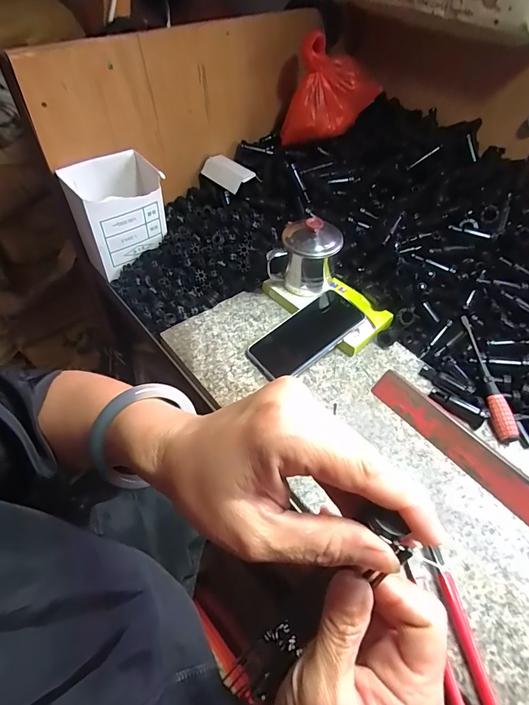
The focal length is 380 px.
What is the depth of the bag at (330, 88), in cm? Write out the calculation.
Opposite edges: (356, 62), (281, 144)
Actual span: about 18.7 cm
Span in the image = sqrt((356 - 281)^2 + (144 - 62)^2) = 111 px
Distance from the camera = focal length * actual span / span in the image = 380 * 18.7 / 111 = 64.0 cm
